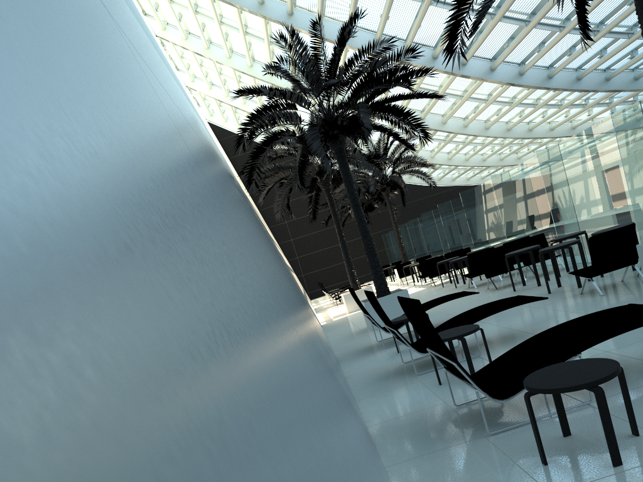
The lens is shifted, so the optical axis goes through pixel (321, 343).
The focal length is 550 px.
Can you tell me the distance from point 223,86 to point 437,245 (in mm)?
13925

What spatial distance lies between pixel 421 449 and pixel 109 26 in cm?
339

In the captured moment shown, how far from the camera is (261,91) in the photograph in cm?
1070

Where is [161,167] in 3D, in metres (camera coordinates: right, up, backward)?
(-0.43, 0.47, -1.46)

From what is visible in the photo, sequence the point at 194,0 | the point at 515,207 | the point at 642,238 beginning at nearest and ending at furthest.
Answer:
the point at 642,238, the point at 515,207, the point at 194,0

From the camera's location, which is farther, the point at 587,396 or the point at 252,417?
the point at 587,396

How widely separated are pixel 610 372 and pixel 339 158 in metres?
10.0

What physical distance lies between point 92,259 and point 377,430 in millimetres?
4692

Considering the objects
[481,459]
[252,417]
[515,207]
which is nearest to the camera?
[252,417]

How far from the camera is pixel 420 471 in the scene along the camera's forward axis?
391cm

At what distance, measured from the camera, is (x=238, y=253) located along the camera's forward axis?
234 cm

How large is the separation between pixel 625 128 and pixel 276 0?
1283 cm

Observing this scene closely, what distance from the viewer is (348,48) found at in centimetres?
1763

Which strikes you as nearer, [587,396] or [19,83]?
[19,83]

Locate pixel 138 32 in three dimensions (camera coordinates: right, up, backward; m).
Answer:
(-1.85, 3.13, -5.52)

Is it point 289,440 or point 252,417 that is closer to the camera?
point 252,417

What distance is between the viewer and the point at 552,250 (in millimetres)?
9298

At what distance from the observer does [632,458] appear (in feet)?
10.4

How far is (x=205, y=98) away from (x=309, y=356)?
33.8 meters

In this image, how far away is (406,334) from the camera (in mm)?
10081

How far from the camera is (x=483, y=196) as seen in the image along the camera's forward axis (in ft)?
55.1

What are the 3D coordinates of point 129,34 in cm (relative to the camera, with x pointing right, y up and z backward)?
(-126, 202, -358)

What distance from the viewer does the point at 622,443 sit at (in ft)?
11.1
